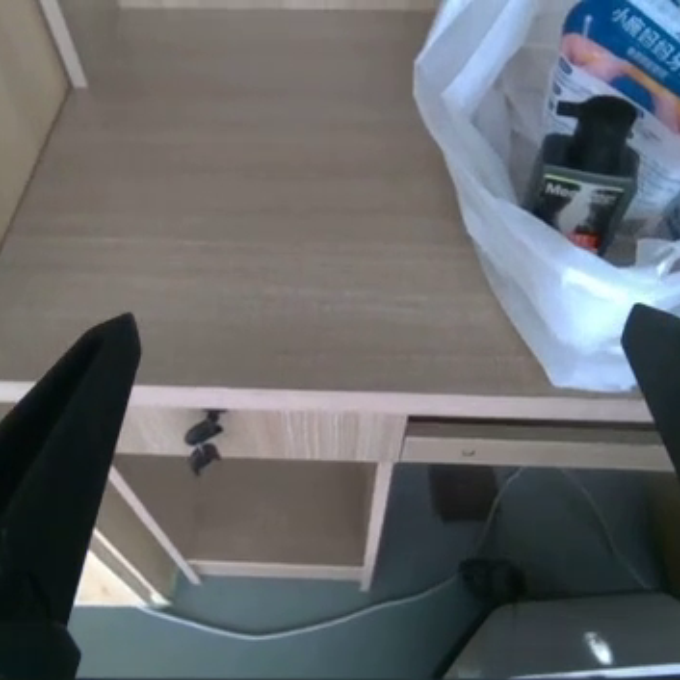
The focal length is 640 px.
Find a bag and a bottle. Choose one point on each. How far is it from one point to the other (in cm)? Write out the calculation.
Bag: pixel (565, 295), depth ≈ 35.1 cm
Bottle: pixel (582, 182), depth ≈ 39.3 cm
Gap across the image ≈ 8.0 cm
Depth gap = 39.3 - 35.1 = 4.2 cm
Distance = √(gap across the image² + depth gap²) = √(8.0² + 4.2²) = 9.0 cm
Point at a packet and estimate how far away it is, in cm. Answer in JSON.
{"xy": [648, 54], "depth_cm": 40.6}
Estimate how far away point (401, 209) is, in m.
0.507
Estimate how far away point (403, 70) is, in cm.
61.1
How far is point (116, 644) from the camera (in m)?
0.989
